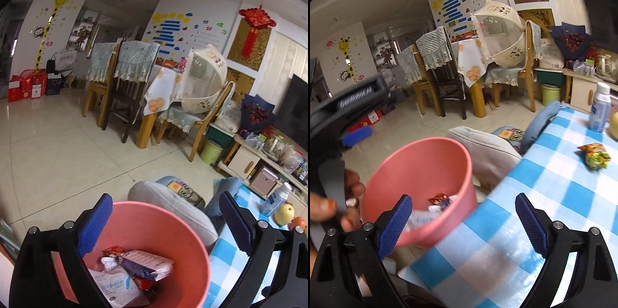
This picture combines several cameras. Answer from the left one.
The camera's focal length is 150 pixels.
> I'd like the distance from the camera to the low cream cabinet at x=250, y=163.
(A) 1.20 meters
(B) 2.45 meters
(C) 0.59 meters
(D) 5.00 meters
A
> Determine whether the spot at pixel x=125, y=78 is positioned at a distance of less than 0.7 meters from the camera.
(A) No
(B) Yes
A
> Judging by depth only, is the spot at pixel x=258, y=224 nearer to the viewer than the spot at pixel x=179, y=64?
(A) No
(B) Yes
B
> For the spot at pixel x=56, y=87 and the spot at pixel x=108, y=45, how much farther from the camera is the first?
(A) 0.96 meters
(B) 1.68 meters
A
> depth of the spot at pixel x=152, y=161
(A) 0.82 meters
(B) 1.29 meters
B
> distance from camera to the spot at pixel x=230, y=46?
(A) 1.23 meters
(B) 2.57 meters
A
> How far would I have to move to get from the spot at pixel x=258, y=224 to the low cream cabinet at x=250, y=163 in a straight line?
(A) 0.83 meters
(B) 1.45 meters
B
